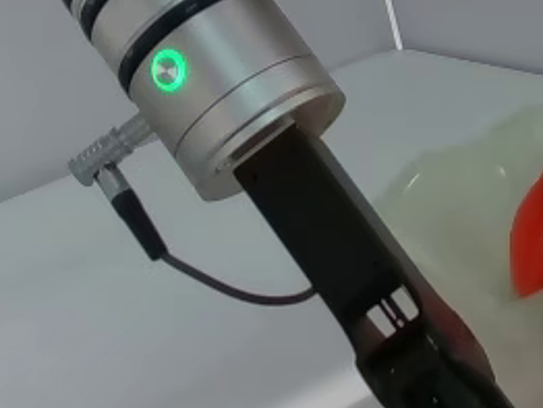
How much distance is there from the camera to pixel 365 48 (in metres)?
1.075

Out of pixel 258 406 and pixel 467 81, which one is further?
pixel 467 81

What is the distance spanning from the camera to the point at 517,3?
2.950 ft

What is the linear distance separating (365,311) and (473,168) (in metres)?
0.293

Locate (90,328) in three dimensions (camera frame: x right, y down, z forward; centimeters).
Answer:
(-10.0, 6.8, 69.8)

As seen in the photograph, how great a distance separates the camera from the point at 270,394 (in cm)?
57.4

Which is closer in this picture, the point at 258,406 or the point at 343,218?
the point at 343,218

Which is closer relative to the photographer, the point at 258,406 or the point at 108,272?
the point at 258,406

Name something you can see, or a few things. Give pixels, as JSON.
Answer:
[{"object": "translucent pale-green glass fruit plate", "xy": [481, 191]}]

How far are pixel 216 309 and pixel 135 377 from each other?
6.9 centimetres

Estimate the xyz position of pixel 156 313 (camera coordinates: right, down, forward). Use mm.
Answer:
(-63, 60, 691)

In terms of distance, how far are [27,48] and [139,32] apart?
606 mm

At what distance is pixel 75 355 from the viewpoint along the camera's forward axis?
67.1 centimetres

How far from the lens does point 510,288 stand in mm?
573

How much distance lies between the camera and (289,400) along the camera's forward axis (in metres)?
0.565

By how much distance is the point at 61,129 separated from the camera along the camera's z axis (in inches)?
38.95

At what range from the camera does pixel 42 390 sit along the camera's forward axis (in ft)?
2.107

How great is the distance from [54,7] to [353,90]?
0.241m
